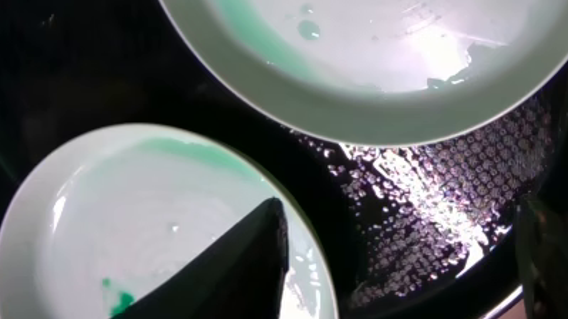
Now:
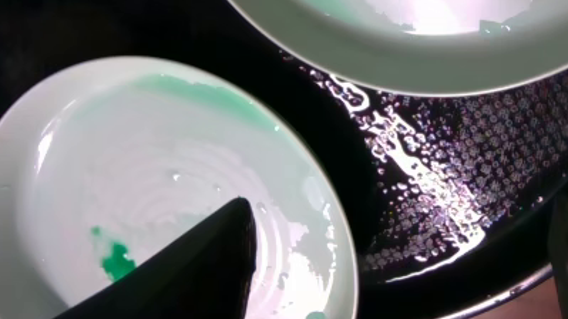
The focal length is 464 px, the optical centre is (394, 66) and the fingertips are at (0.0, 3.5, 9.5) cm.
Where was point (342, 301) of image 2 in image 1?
out of view
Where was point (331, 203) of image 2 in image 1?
[313, 247]
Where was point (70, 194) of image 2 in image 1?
[82, 249]
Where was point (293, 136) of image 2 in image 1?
[277, 186]
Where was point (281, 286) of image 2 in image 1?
out of view
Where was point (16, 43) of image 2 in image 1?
[36, 115]
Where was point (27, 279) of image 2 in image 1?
out of view
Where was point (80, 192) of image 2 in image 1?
[91, 248]
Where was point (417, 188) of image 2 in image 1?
[391, 228]
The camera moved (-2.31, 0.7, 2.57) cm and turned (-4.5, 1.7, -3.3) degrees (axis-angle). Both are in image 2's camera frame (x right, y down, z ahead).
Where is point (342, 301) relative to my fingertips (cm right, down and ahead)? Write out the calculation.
In image 1: out of view, so can't triangulate
Depth by eye ≈ 20.6 cm
Right of the camera = (x - centre x) × depth / focal length = (342 - 394) × 20.6 / 464 = -2.3 cm
Down from the camera = (y - centre y) × depth / focal length = (301 - 66) × 20.6 / 464 = 10.4 cm
Offset = (right, down, depth) - fingertips = (-2.3, 10.4, 20.6) - (0.0, 3.5, 9.5) = (-2.3, 6.9, 11.1) cm
Would closing now pinch that exact spot? no
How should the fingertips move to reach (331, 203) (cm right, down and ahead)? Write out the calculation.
In image 1: (313, 247)
Lens distortion: small
Without the rotation = (313, 247) rotated by (4.5, -1.7, 3.3) degrees = (292, 202)
Disparity in x = 292 - 331 = -39 px
Pixels from centre = 292 - 394 = -102 px
Depth = (focal length × move right - pixels from centre × move ahead) / disparity = (464 × (-2.31) - (-102) × 2.57) / (-39) = (-1071.84 - (-262.14)) / (-39) = -809.7 / (-39) = 20.8 cm
Right of the camera = (x - centre x) × depth / focal length = (331 - 394) × 20.8 / 464 = -2.8 cm
Down from the camera = (y - centre y) × depth / focal length = (203 - 66) × 20.8 / 464 = 6.1 cm
Offset = (right, down, depth) - fingertips = (-2.8, 6.1, 20.8) - (0.0, 3.5, 9.5) = (-2.8, 2.6, 11.3) cm
Would closing now pinch that exact spot? no
